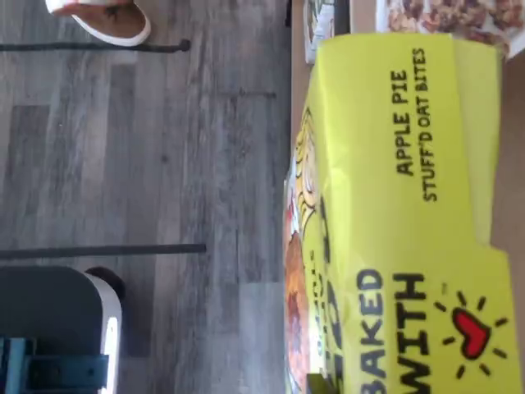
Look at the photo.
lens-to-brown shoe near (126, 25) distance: 110.4 cm.
